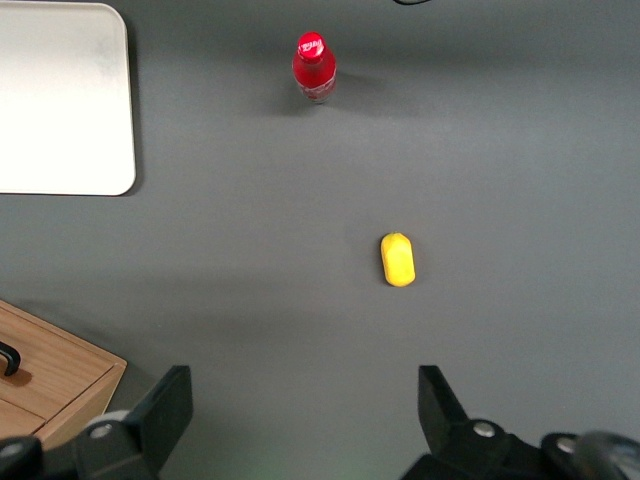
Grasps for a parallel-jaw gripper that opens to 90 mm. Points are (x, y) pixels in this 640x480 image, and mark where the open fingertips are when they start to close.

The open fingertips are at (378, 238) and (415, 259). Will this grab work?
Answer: Yes

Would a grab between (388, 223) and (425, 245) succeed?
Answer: No

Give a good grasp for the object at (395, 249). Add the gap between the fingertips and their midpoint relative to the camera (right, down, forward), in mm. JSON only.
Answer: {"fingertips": [[375, 261], [416, 254]], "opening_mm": 63, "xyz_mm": [107, 26, 585]}

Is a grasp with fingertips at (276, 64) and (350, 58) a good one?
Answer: Yes

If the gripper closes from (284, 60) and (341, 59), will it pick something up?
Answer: Yes

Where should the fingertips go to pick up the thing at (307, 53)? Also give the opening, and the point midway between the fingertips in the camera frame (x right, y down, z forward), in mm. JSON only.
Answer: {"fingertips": [[288, 65], [338, 59]], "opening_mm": 53, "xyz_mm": [-12, -188, 405]}

